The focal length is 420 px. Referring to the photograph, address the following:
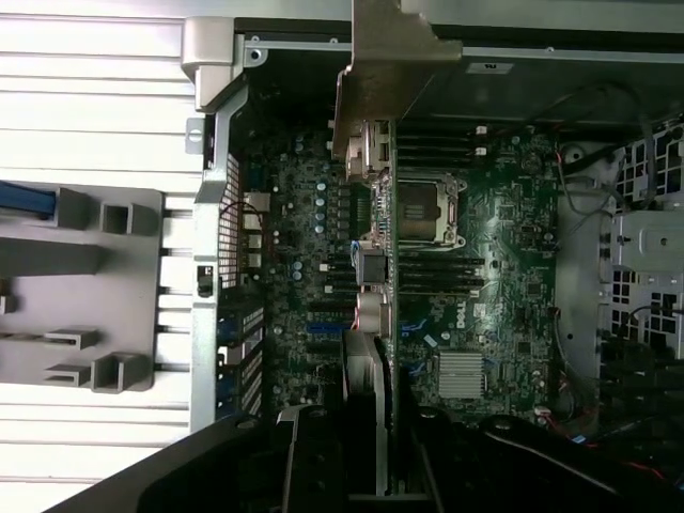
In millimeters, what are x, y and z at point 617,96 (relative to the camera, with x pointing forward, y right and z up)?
(333, 221, 132)

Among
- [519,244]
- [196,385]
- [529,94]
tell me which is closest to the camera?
[196,385]

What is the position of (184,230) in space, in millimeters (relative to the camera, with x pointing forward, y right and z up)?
(432, -161, 33)

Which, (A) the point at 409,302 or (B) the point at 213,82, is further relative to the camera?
(A) the point at 409,302

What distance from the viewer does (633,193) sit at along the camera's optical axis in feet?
1.302

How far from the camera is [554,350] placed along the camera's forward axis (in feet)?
1.357

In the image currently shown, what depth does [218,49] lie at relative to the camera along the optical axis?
0.264 m

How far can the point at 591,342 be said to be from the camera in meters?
0.427

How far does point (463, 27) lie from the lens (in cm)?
26.8

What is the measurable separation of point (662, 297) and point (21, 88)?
65.0 centimetres

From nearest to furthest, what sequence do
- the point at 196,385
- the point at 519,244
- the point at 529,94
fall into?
the point at 196,385, the point at 529,94, the point at 519,244

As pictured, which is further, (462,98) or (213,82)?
(462,98)

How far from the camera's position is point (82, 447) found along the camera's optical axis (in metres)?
0.433

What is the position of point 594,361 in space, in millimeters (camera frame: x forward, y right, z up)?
(425, 259, -102)

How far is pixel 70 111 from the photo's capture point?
1.423ft

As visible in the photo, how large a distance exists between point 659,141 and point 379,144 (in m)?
0.363

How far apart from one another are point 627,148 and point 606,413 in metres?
0.252

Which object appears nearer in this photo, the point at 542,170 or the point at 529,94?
the point at 529,94

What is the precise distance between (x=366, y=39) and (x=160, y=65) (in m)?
0.411

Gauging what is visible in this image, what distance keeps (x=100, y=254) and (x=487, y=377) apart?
0.410 m

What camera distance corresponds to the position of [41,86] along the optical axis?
0.434 m

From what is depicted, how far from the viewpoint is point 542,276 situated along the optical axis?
0.414 m

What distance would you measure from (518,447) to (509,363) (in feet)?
1.146
